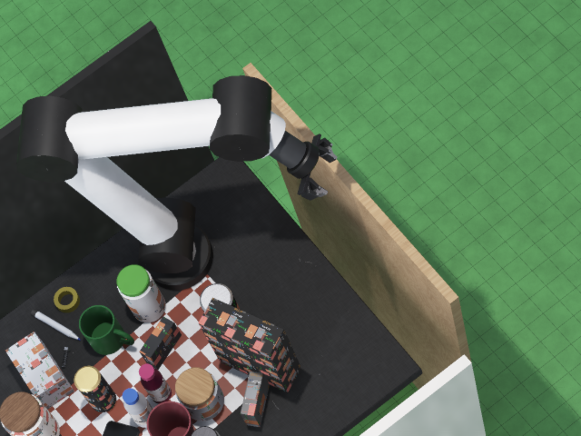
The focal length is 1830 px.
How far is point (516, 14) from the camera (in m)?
4.791
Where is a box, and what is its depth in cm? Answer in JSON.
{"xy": [250, 343], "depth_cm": 340.9}
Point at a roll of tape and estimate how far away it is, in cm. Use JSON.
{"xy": [64, 292], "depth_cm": 374.2}
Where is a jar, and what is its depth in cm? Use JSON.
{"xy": [200, 393], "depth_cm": 351.1}
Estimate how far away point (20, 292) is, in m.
4.174
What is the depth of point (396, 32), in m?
4.827
